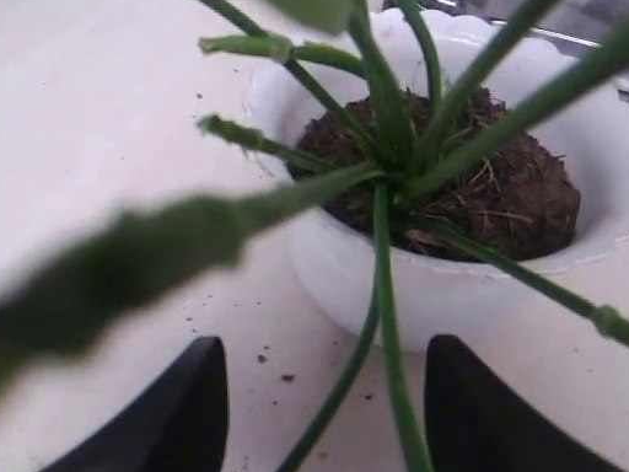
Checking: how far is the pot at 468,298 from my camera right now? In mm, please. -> The camera is 168 mm from the pot at 468,298.
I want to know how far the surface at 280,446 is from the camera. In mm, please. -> About 201 mm.
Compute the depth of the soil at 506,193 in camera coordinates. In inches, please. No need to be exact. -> It's about 8 in away.
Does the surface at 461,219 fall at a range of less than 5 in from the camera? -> no
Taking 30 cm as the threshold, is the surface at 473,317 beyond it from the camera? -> no
